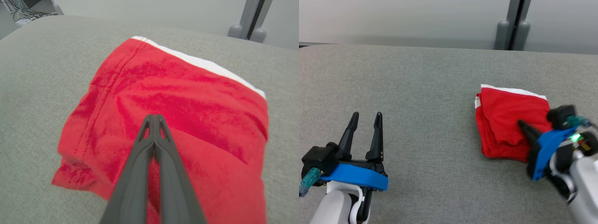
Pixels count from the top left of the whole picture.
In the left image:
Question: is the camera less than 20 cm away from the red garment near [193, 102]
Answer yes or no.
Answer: yes

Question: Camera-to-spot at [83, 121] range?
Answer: 12.9 cm

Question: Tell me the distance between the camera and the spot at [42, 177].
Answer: 16.7 cm

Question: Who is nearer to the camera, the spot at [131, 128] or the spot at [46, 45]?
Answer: the spot at [131, 128]

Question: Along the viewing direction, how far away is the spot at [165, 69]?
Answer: 14.6 cm

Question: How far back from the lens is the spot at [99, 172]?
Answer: 10.6 cm

